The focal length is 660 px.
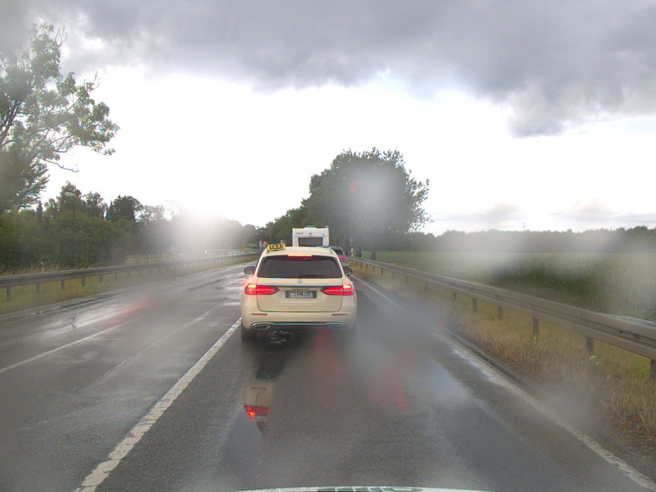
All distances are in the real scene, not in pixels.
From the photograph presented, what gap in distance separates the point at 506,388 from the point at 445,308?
25.8ft

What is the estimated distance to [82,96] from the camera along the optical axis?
30948mm

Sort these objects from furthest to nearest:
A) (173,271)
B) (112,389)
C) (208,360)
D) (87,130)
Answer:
(173,271), (87,130), (208,360), (112,389)

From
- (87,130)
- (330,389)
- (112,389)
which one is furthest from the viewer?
(87,130)

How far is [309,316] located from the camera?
9.50 m

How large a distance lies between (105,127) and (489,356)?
23.6 meters

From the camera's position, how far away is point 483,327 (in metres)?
11.4

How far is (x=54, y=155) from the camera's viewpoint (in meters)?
26.4

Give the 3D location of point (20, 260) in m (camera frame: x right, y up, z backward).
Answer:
(-23.42, -1.06, -50.74)

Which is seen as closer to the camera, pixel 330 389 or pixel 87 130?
pixel 330 389

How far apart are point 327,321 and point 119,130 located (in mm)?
25797

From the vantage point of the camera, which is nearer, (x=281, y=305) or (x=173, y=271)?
(x=281, y=305)

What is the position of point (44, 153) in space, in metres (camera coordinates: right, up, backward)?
(-11.33, 3.55, -26.58)

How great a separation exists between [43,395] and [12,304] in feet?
39.5

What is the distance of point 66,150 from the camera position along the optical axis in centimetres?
3000

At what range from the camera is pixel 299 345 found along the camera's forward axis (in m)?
9.69

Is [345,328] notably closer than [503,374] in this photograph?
No

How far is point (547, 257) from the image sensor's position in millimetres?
35805

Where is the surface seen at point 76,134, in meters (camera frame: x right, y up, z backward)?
(-10.69, 4.52, -28.20)

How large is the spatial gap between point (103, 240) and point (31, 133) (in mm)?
34636

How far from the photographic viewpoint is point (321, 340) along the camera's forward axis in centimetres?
1000

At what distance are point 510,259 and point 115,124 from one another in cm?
2273

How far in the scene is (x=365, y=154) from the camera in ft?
216
